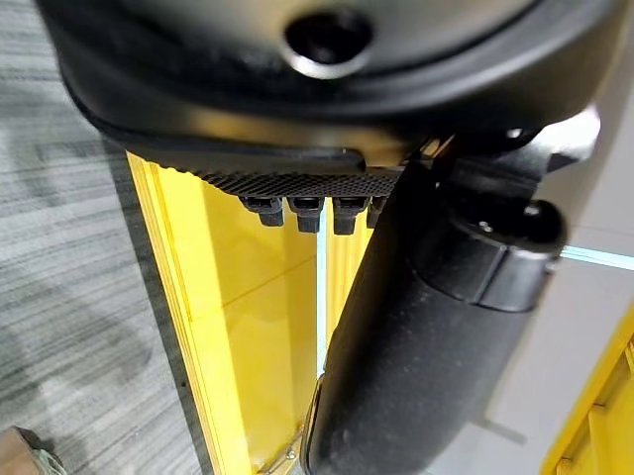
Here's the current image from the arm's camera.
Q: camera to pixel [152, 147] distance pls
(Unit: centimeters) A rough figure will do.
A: about 6cm
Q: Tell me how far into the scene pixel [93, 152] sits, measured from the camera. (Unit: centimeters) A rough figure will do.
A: about 58cm
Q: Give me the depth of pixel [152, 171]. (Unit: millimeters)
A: about 543mm
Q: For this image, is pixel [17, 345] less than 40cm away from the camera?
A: no
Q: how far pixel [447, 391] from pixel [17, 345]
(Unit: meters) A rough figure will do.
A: about 0.77m
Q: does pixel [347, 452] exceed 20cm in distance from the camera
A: no
